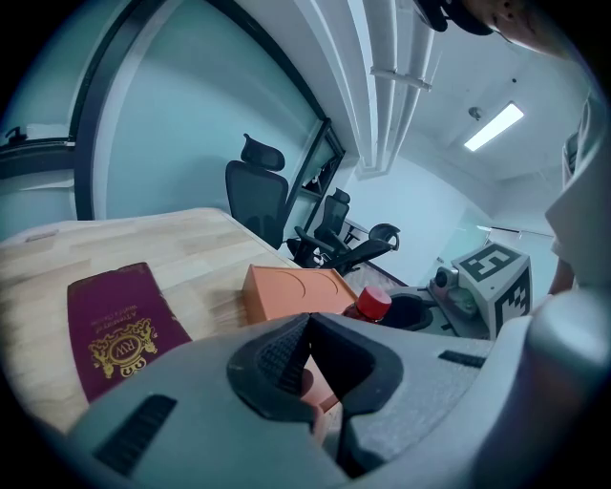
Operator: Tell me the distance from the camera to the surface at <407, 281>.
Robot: Around 9.3 feet.
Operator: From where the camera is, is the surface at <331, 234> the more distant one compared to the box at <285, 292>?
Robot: Yes.
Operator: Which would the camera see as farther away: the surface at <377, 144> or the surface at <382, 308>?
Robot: The surface at <377, 144>.
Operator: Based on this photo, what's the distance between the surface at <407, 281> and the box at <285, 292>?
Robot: Around 11.5 feet.
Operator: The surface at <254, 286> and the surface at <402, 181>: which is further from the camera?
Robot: The surface at <402, 181>.
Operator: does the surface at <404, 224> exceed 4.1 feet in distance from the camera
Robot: Yes.
